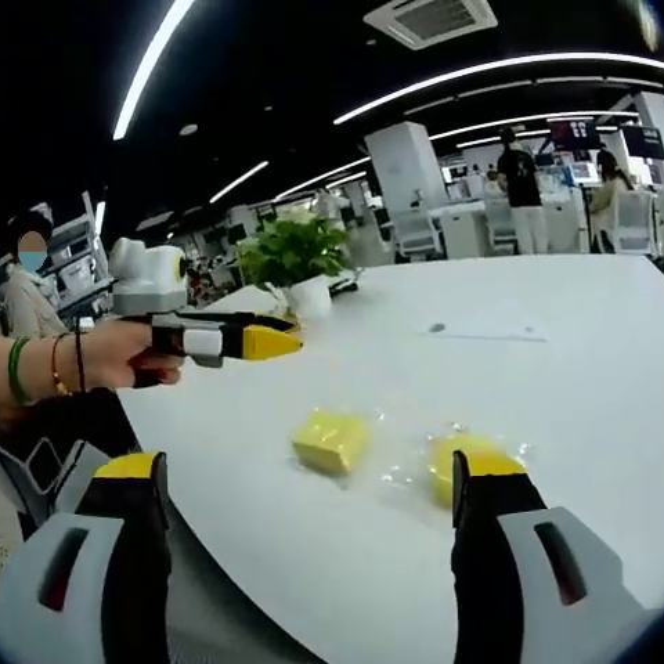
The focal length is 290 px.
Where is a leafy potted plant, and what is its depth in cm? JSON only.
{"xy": [293, 256], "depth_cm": 79.8}
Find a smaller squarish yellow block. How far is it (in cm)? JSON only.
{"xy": [329, 443], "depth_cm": 35.2}
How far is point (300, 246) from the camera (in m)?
0.853
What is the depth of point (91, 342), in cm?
22.3
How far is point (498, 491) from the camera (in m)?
0.064
